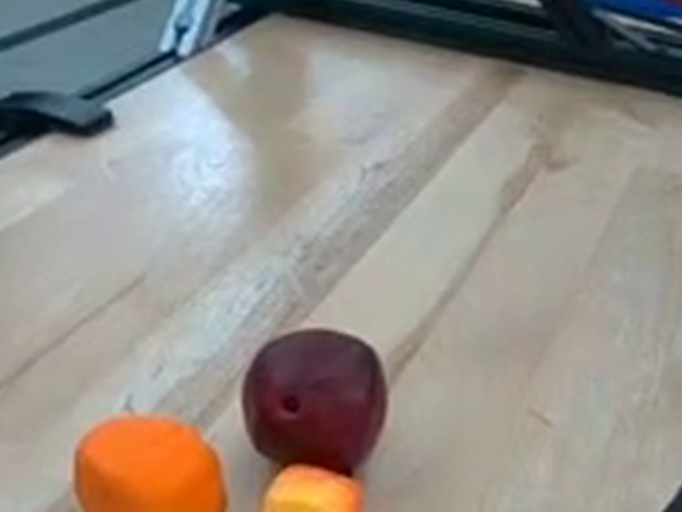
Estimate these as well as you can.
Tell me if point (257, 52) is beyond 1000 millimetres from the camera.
No
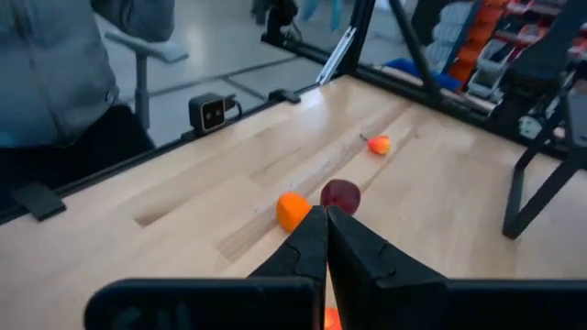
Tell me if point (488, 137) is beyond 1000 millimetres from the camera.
No
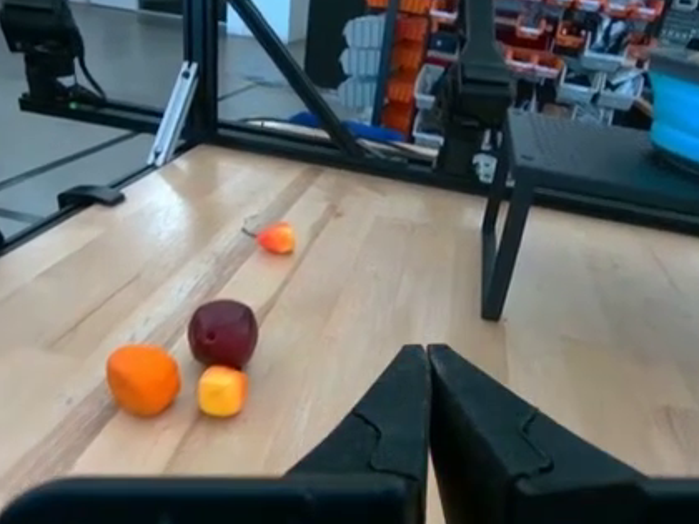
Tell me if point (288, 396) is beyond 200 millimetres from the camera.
Yes
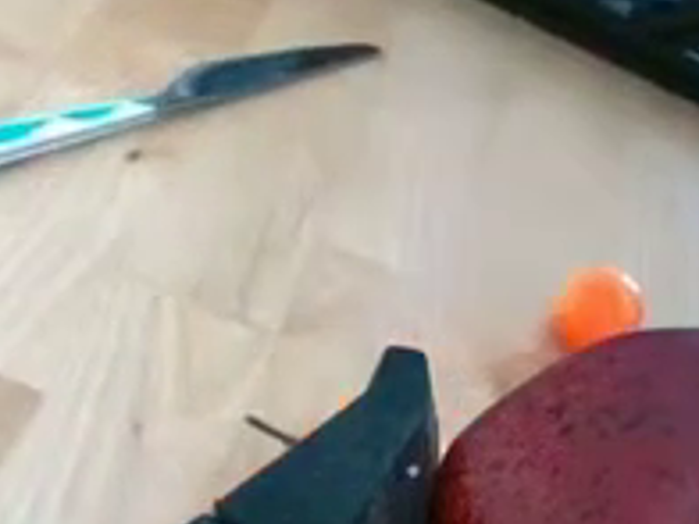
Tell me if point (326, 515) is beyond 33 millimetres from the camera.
Yes
